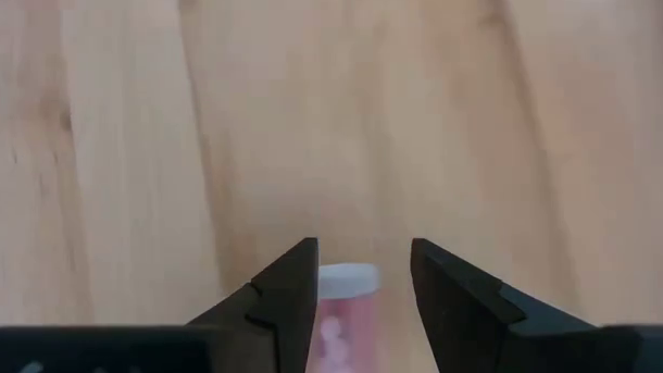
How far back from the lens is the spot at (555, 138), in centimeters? 15 centimeters or so.
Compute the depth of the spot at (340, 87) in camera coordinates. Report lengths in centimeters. Its depth is about 14 centimeters.
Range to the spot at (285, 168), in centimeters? The depth is 14 centimeters.
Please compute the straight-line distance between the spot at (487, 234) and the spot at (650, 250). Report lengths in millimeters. Approximately 71 millimeters.
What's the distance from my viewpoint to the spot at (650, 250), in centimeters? Roughly 14 centimeters.
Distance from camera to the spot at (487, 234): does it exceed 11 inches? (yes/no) no
